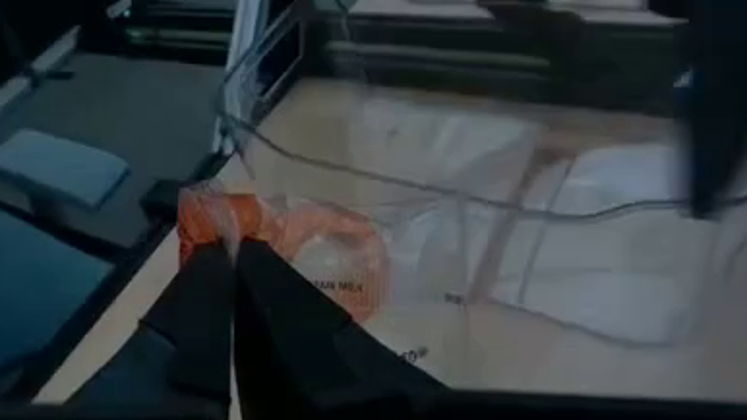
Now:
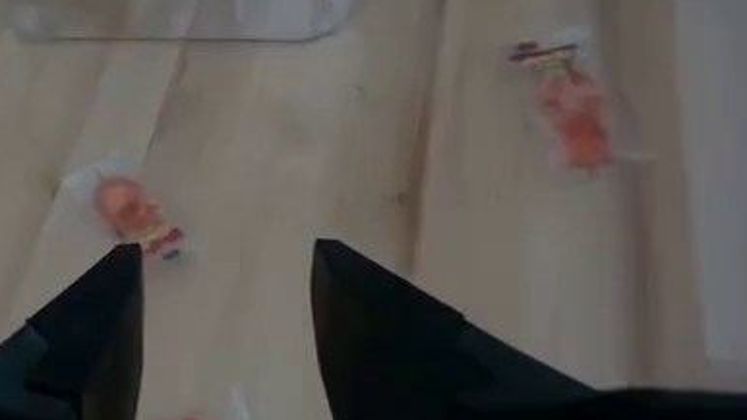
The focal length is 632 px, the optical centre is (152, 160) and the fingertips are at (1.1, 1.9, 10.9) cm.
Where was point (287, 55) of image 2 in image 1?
[611, 349]
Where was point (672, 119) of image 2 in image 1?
out of view
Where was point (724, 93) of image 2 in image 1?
out of view
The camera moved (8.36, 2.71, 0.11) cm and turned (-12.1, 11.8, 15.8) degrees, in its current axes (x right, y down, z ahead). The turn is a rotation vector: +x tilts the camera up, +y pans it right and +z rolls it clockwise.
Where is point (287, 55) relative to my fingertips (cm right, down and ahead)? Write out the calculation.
Same point in image 1: (611, 349)
Lens distortion: small
With the camera's turn undone = (611, 349) rotated by (12.1, -11.8, -15.8) degrees = (442, 101)
Shift in x = 442 - 287 = 155 px
Pixels from centre = 442 - 152 = 290 px
Depth = (focal length * move right - pixels from centre * move ahead) / shift = (632 * 8.36 - 290 * 0.11) / 155 = (5283.52 - 31.9) / 155 = 5251.62 / 155 = 33.9 cm
Right of the camera = (x - centre x) * depth / focal length = (287 - 152) * 33.9 / 632 = 7.2 cm
Down from the camera = (y - centre y) * depth / focal length = (55 - 160) * 33.9 / 632 = -5.6 cm
Offset = (right, down, depth) - fingertips = (7.2, -5.6, 33.9) - (1.1, 1.9, 10.9) = (6.1, -7.5, 23.0) cm
If I closed now, would that point be between the fingertips? no
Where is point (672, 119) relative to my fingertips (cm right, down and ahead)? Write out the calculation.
Same point in image 1: out of view, so can't triangulate
Depth by eye ≈ 25.0 cm
Right of the camera ≈ 20.8 cm
Down from the camera ≈ -1.7 cm
Offset = (right, down, depth) - fingertips = (20.8, -1.7, 25.0) - (1.1, 1.9, 10.9) = (19.7, -3.6, 14.1) cm
If I closed now, would that point be between the fingertips? no
